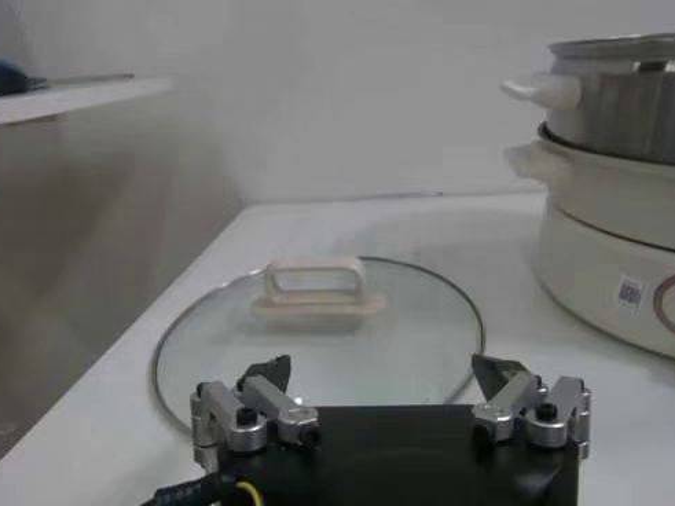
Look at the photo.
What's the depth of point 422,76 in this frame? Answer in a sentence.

Its depth is about 65.0 centimeters.

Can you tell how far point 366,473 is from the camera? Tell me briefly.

Depth: 13.2 centimeters.

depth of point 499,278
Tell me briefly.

46.0 centimeters.

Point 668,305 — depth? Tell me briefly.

Somewhere near 29.7 centimeters.

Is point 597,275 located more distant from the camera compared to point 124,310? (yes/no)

No

